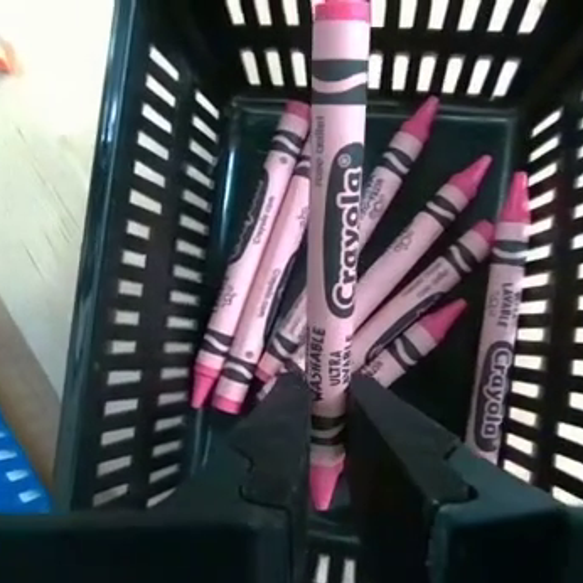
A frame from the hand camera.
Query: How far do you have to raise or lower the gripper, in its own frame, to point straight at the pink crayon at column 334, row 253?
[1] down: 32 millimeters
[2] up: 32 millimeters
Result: [2] up: 32 millimeters
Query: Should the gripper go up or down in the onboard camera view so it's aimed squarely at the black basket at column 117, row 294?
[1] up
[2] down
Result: [1] up
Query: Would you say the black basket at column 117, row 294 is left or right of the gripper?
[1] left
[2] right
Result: [1] left
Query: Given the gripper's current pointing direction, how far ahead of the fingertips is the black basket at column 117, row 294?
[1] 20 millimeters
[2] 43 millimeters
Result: [1] 20 millimeters
